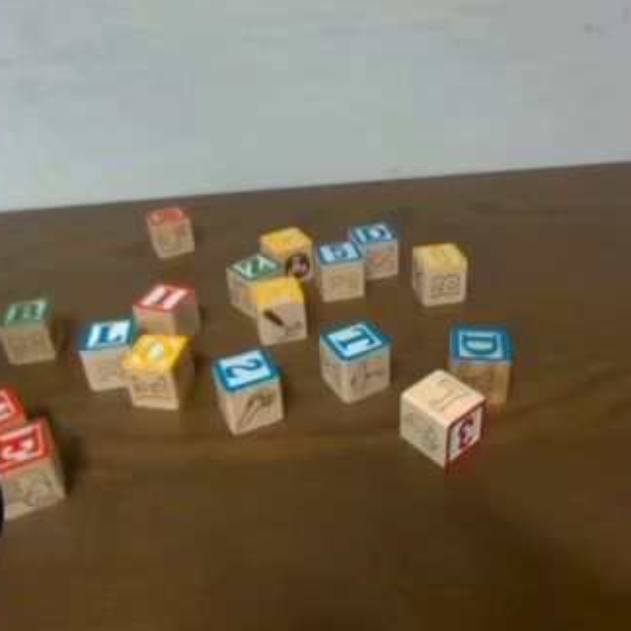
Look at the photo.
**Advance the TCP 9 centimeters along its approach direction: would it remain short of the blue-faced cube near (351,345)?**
Yes

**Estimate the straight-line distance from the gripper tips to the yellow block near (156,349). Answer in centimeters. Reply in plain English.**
Close to 27.3 centimeters.

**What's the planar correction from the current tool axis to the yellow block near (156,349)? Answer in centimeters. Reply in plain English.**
The sideways and vertical offset from the gripper's axis to the yellow block near (156,349) is 8.9 centimeters to the left and 11.2 centimeters down.

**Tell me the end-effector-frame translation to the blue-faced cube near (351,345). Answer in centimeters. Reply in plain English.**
Move the gripper 1.9 centimeters to the right, 10.8 centimeters down and 23.1 centimeters forward.

